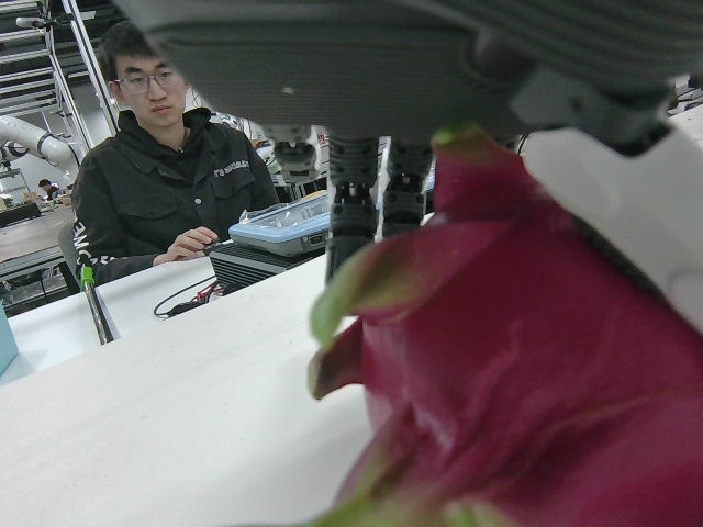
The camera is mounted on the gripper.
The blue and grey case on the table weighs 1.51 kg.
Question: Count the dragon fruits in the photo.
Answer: There is one dragon fruit.

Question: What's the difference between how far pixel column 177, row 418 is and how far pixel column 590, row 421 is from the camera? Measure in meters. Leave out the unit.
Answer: 0.190

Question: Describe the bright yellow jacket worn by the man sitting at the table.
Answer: The man's jacket is black, not bright yellow.

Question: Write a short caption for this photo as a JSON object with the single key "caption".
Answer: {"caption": "A pink dragon fruit close to the camera, with a man seated at a white table behind it"}

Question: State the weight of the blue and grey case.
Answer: 1.51 kg

